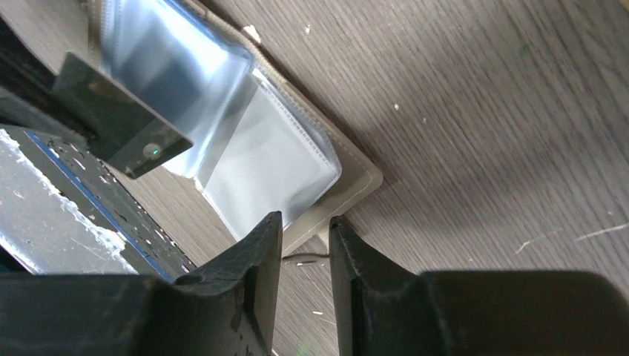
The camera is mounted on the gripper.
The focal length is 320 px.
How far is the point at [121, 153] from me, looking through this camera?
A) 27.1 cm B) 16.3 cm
B) 16.3 cm
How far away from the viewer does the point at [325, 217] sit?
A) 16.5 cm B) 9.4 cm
A) 16.5 cm
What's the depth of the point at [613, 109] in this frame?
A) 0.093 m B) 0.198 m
A) 0.093 m
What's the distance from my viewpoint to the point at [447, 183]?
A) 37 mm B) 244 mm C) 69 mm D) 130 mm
D) 130 mm
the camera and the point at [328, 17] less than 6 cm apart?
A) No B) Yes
A) No
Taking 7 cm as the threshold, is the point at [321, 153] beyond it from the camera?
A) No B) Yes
B) Yes
